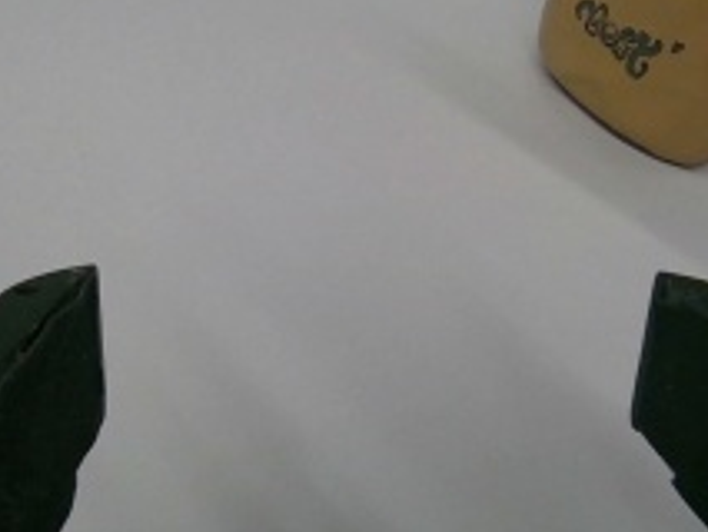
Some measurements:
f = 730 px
[request] Relative to the camera, is pixel column 530, row 453 nearer than pixel column 623, row 161?
[reply] yes
[request] Of pixel column 367, row 167 and pixel column 347, row 310, which one is farther from the camera?
[reply] Pixel column 367, row 167, I'd say.
[request] Pixel column 473, row 483 or pixel column 51, row 124: which one is farther away from the camera?
[reply] Pixel column 51, row 124 is more distant.
[request] What's the depth of pixel column 560, row 118 in this frame, in m?
[reply] It's 0.244 m away.
[request] Estimate, in the real 3D scene, the distance from pixel column 473, row 483 to pixel column 623, row 161. Answer in m.
[reply] Straight line: 0.122 m.
